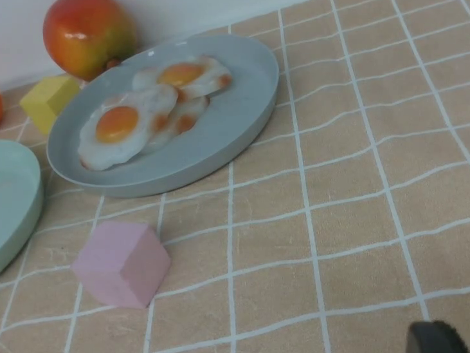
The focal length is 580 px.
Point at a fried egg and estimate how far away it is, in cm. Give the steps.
Pixel: (124, 122)
Endpoints: (81, 161), (170, 86)
Size in pixels = √((170 − 81)² + (161 − 86)²) = 116 px
Physical size ≈ 8.8 cm
Depth = focal length × physical size ÷ size in pixels = 580 × 8.8 ÷ 116 = 44.0 cm
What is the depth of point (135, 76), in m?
0.49
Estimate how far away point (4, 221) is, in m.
0.42
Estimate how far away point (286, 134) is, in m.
0.40
